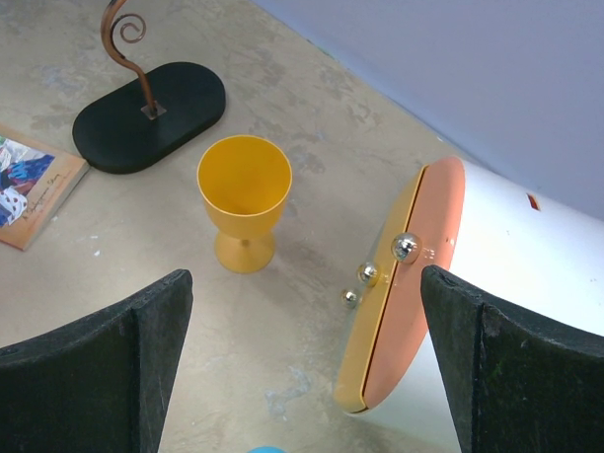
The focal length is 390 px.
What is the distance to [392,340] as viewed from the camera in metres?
0.26

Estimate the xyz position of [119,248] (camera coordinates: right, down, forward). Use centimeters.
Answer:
(-21.9, 2.6, 46.5)

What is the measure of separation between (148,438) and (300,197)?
1.428ft

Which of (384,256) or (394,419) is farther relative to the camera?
(384,256)

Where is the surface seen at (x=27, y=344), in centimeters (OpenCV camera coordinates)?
(-5.8, 2.5, 8.2)

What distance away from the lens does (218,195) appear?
38.8 centimetres

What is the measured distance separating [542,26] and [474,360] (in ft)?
1.64

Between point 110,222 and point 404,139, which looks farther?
point 404,139

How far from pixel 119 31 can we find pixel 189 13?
0.12 metres

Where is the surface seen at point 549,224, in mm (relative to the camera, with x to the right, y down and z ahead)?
(170, -1, 263)

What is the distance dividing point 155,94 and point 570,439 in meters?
0.59

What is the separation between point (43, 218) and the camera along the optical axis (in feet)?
1.51

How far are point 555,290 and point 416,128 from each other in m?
0.43

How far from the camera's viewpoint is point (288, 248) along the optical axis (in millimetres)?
496

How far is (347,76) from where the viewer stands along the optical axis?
0.64 meters

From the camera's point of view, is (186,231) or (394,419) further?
(186,231)

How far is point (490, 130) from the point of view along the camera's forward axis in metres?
0.58

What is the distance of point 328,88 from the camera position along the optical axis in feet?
2.04

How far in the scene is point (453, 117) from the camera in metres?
0.60

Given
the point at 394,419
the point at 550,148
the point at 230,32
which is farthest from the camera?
the point at 230,32

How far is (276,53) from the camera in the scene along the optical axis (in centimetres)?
63.9

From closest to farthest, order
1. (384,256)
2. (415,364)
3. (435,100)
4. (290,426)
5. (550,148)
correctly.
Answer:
(415,364), (384,256), (290,426), (550,148), (435,100)

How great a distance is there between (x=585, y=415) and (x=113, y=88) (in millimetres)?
637
